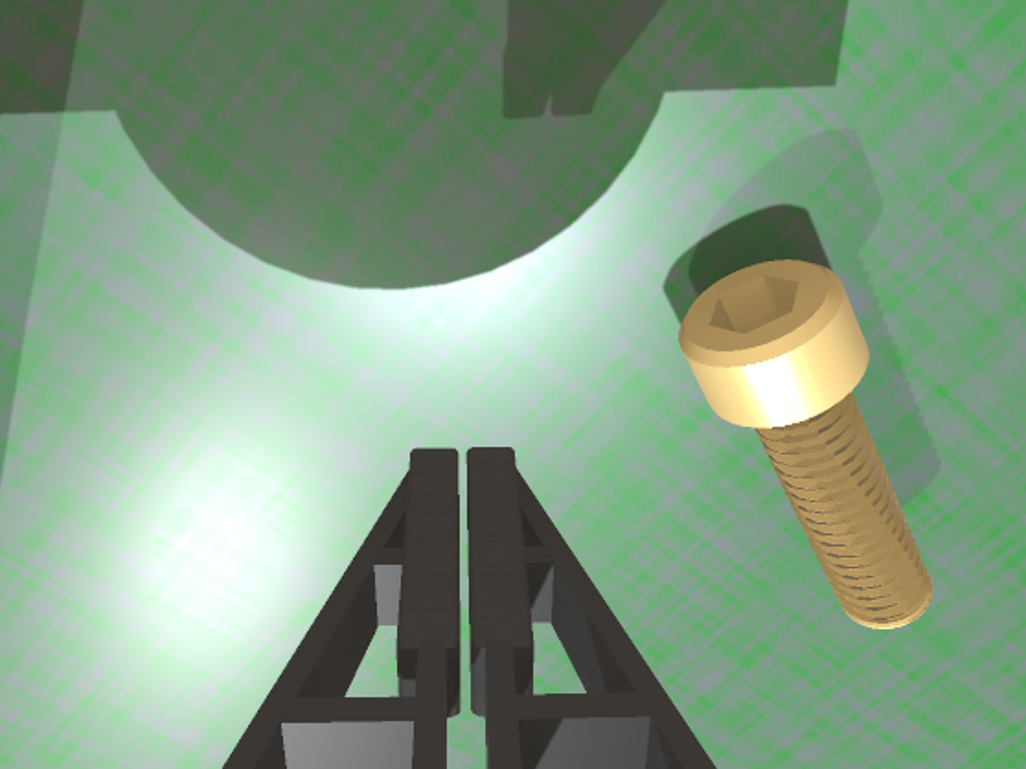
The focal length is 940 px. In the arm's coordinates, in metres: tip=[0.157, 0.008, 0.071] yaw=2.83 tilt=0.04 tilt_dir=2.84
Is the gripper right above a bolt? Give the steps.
Bolt: pixel (817, 446)
Spot straight below the gripper: (451, 322)
Error right in the image: about 0.055 m
Error up in the image: about -0.013 m
Image right, in the arm's axes = (cos(yaw), sin(yaw)) = (cos(2.83), sin(2.83)) = (-0.952, 0.307)
Image up, in the arm's axes = (-sin(yaw), cos(yaw)) = (-0.307, -0.952)
Move = error right * image right + error up * image up = 0.055 * (-0.952, 0.307) + (-0.013) * (-0.307, -0.952) = (-0.048, 0.029) m
Goal = tip + move = (0.157, 0.008) + (-0.048, 0.029) = (0.109, 0.037) m
Length of the move = sqrt((-0.048)^2 + 0.029^2) = 0.056 m
Lined up (within 0.02 m)? 0.056 >= 0.02, so no
